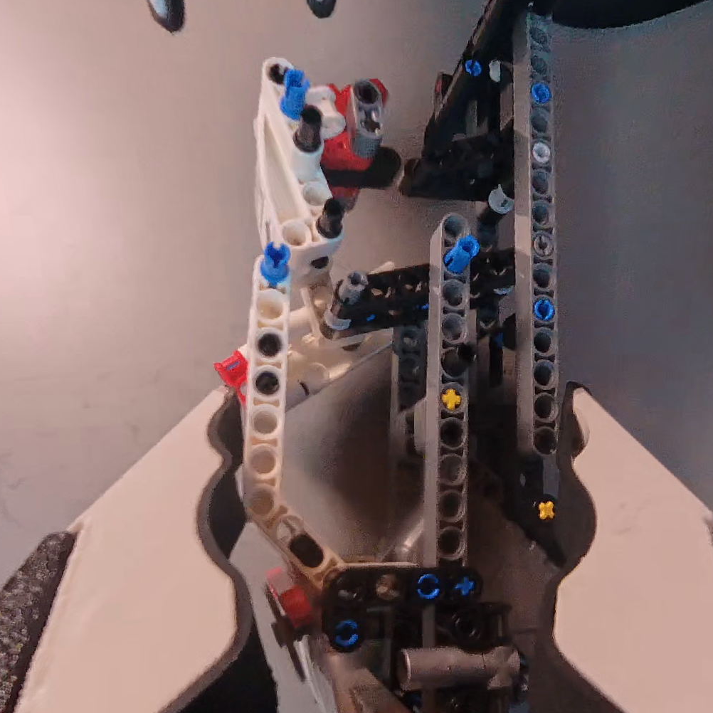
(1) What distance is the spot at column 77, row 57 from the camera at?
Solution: 24.4 cm
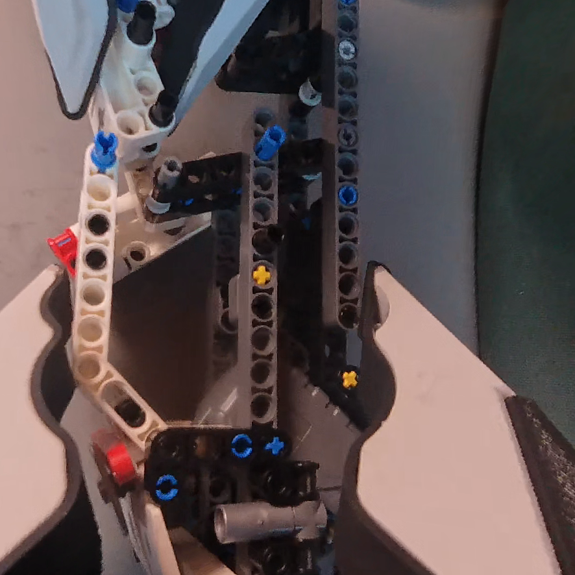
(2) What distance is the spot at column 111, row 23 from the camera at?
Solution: 11.3 cm
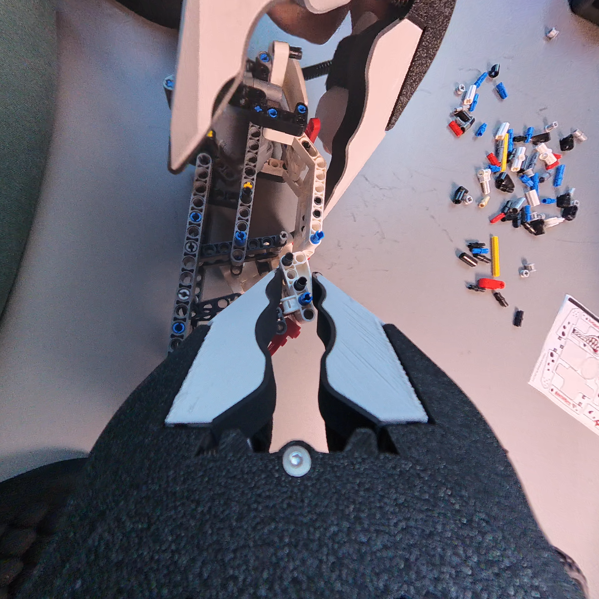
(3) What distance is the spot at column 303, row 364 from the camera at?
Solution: 20.1 cm
